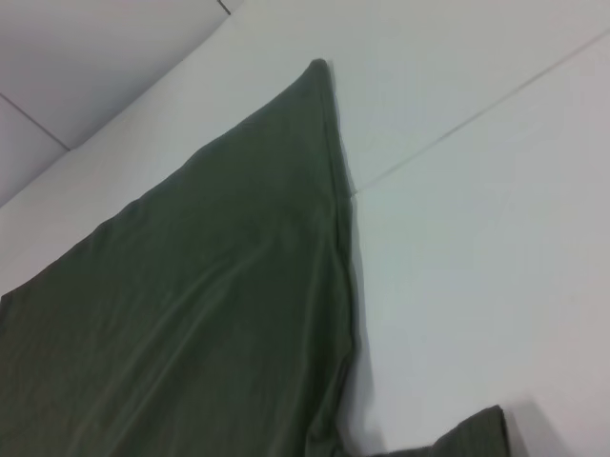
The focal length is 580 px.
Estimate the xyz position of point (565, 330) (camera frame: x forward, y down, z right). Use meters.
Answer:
(0.256, 0.044, 0.112)

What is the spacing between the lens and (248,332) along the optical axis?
39.4cm

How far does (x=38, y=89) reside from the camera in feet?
3.183

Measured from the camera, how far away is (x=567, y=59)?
363 mm

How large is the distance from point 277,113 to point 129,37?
1.523 ft

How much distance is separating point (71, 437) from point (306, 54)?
0.441 metres

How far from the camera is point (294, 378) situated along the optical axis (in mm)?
336

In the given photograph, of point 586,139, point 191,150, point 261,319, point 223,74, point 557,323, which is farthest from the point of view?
point 223,74

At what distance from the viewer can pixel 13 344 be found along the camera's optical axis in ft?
2.151

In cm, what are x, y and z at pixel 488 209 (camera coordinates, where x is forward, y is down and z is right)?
(32.7, -1.2, 10.1)

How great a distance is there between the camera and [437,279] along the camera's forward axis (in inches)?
12.58

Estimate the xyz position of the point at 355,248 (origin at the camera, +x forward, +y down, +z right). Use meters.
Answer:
(0.379, 0.012, 0.030)

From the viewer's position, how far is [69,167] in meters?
0.991

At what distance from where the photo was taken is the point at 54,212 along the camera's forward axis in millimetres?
879

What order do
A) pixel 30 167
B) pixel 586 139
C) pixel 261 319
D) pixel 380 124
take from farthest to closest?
pixel 30 167 > pixel 380 124 > pixel 261 319 > pixel 586 139

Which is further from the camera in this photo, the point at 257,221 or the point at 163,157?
the point at 163,157

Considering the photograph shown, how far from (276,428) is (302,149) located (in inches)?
10.05

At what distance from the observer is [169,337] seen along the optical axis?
0.456 m

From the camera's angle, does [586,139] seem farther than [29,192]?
No

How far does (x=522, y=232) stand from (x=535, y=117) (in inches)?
3.43

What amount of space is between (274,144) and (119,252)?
218 millimetres

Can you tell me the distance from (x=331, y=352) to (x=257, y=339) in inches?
2.77
